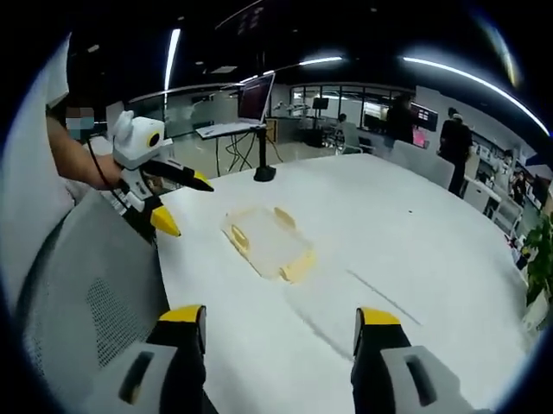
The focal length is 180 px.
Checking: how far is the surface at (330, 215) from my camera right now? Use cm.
39.8 cm

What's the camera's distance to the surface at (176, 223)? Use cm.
35.9 cm

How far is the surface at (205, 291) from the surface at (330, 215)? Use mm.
299 mm

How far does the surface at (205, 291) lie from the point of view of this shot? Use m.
0.231 m

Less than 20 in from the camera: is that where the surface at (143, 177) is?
yes

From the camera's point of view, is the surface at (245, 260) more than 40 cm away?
no

